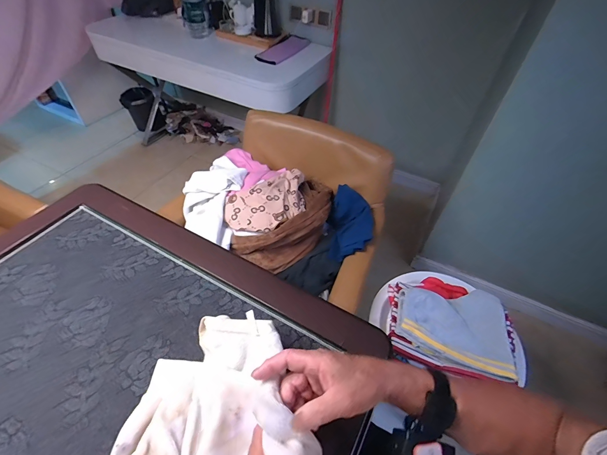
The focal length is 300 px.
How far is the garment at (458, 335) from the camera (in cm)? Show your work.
Edge pixels: (393, 330), (516, 358)
Actual size ≈ 31.3 cm
Apparent size = √((516 − 393)² + (358 − 330)²) = 126 px
Depth = focal length × actual size / apparent size = 300 × 31.3 / 126 = 74.5 cm
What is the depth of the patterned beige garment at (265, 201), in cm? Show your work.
Edge pixels: (224, 214), (304, 180)
Actual size ≈ 27.9 cm
Apparent size = √((304 − 224)² + (214 − 180)²) = 87 px
Depth = focal length × actual size / apparent size = 300 × 27.9 / 87 = 96.2 cm
